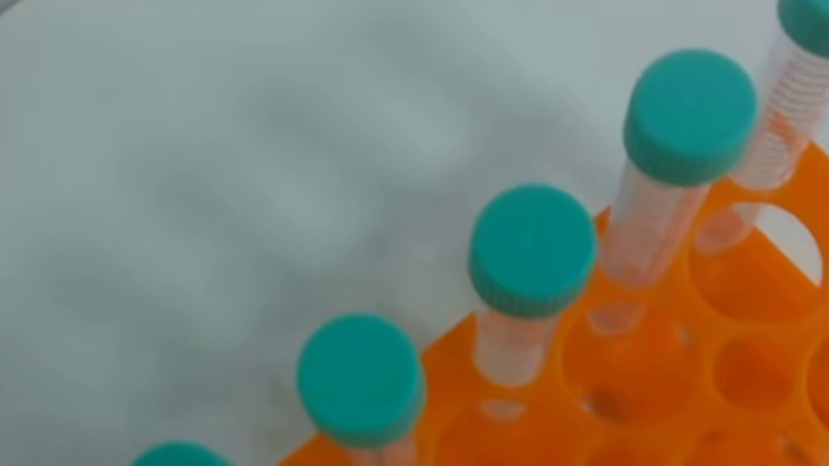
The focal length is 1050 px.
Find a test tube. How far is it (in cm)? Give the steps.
Location: (533, 250)
Opposite edges: (470, 257), (565, 305)
Size in pixels = sqrt((565 - 470)**2 + (305 - 257)**2) = 106 px
Real size ~ 1.7 cm
Depth = focal length * real size / size in pixels = 1050 * 1.7 / 106 = 16.8 cm
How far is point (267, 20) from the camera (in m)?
0.325
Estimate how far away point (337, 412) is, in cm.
16.9
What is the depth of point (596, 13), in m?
0.316
